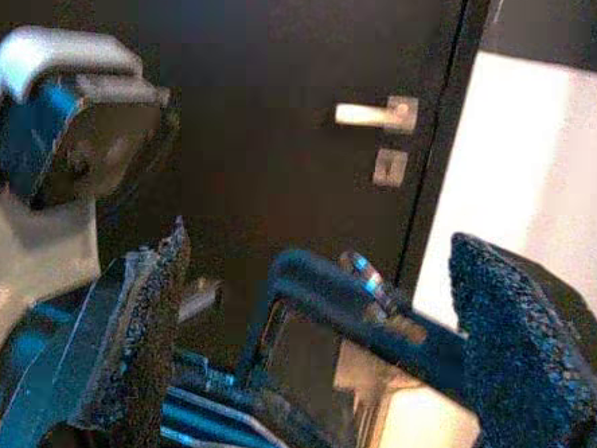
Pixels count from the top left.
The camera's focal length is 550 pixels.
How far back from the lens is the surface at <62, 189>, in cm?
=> 14.4 centimetres
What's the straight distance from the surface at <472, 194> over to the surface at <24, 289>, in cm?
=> 86.3 centimetres
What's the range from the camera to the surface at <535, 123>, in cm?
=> 90.0 centimetres
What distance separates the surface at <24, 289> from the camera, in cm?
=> 15.6 centimetres
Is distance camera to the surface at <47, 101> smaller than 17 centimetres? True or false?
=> true
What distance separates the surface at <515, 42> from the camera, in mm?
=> 857 millimetres
